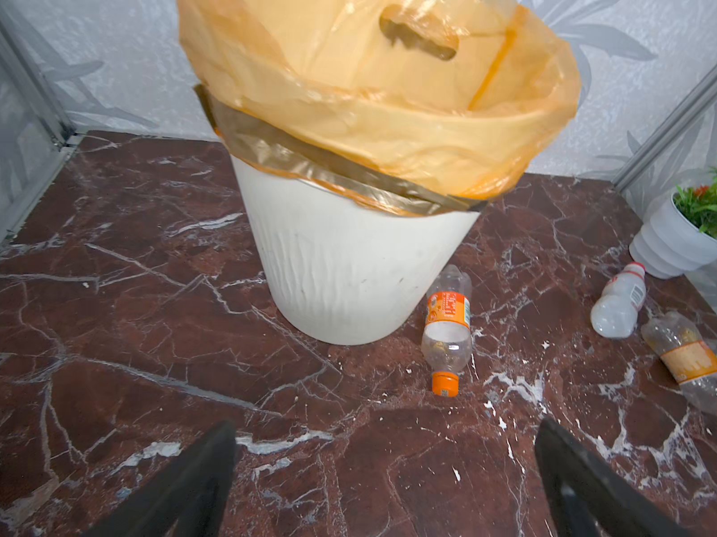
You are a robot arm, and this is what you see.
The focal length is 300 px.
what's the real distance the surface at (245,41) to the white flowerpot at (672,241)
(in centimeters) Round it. It comes to 69 cm.
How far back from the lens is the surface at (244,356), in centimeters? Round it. Somewhere near 36 cm.
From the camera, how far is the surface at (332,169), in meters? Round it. It's 0.17 m away.
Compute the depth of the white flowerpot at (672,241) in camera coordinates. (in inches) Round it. About 19 in from the camera.
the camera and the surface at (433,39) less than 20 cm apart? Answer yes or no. No
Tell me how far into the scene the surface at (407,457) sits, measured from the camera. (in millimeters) The surface at (407,457) sits about 325 mm away.
